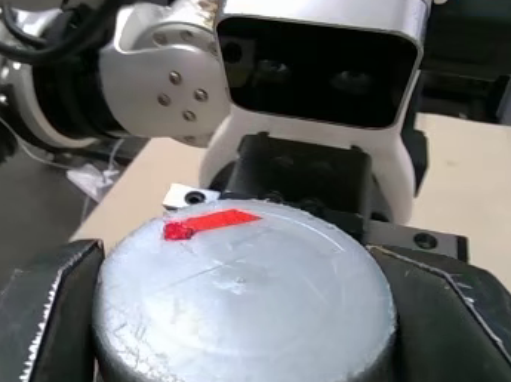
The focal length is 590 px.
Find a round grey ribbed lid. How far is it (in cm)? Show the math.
Pixel: (243, 338)
Opposite edges: (94, 327), (394, 327)
Apparent span = 394 − 94 = 300 px
Physical span ≈ 4.3 cm
Depth = focal length × physical span ÷ apparent span = 590 × 4.3 ÷ 300 = 8.5 cm
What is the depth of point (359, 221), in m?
0.142
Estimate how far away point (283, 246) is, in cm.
9.5
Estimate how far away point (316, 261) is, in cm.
9.3
